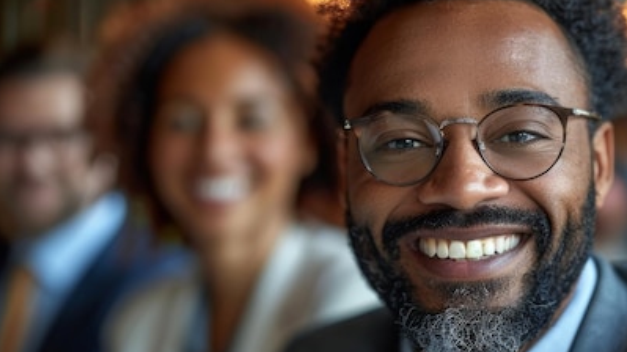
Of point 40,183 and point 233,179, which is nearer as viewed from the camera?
point 233,179

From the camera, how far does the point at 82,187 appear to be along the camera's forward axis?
11.1ft

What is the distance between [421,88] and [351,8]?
208mm

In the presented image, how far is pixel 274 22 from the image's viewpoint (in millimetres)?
2576

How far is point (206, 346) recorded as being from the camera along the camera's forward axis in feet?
8.08

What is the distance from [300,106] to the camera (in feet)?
8.26

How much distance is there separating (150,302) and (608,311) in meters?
1.37

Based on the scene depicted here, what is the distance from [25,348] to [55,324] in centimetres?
14

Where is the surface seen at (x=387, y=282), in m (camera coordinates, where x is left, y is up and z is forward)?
(-0.09, -0.13, 1.41)

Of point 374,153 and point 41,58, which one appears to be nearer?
point 374,153

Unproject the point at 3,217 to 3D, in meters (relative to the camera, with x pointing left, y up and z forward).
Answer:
(1.02, -0.14, 3.65)

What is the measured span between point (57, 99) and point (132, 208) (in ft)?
1.73

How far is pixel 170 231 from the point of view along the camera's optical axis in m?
2.87

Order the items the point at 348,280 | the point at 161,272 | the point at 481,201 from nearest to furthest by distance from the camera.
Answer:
the point at 481,201
the point at 348,280
the point at 161,272

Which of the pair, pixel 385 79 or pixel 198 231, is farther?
pixel 198 231

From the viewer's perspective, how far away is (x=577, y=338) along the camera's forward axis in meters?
1.40

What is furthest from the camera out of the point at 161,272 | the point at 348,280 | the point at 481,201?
the point at 161,272

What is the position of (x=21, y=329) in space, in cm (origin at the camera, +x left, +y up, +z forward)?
(81, -42, 306)

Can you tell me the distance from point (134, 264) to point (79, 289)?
160 millimetres

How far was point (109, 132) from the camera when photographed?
9.09 feet

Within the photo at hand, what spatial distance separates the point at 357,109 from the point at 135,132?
1330mm

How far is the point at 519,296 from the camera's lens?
4.36ft

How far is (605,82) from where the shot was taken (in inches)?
59.0
